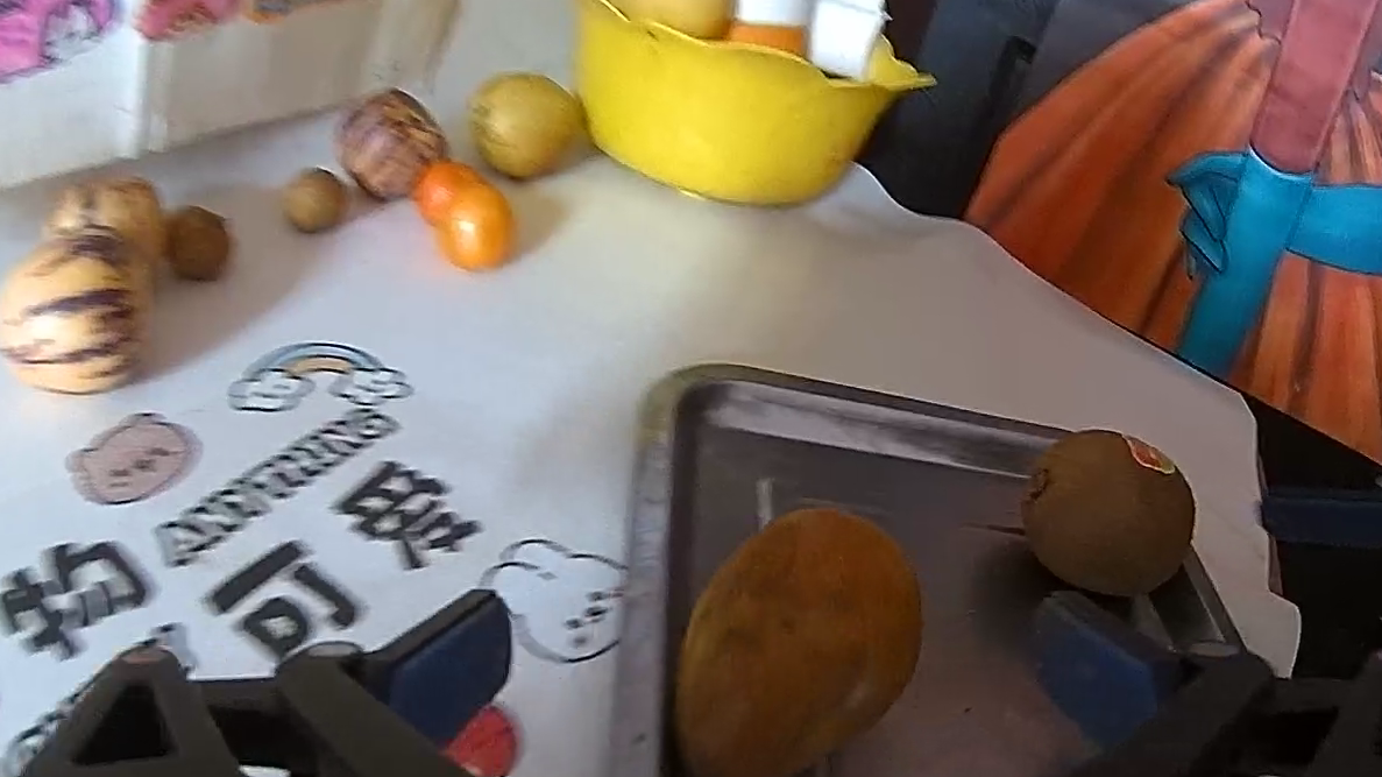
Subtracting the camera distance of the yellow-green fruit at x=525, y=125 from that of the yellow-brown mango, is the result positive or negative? negative
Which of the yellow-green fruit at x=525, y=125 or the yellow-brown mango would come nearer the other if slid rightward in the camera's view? the yellow-green fruit
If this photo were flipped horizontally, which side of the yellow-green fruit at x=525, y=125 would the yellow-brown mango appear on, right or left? left
